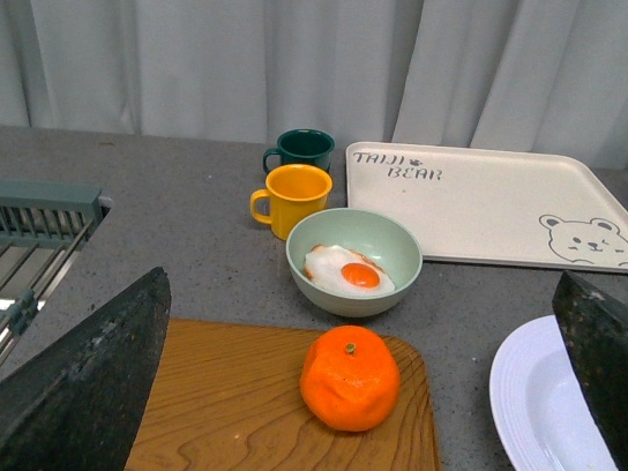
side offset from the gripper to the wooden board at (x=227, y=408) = 8 centimetres left.
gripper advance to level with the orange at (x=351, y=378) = 14 centimetres.
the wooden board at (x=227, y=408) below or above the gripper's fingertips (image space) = Below.
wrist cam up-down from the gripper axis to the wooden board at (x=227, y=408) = 25 centimetres down.
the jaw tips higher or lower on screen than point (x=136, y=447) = Higher.
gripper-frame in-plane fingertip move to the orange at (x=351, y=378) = 1 centimetre right, 20 centimetres down.
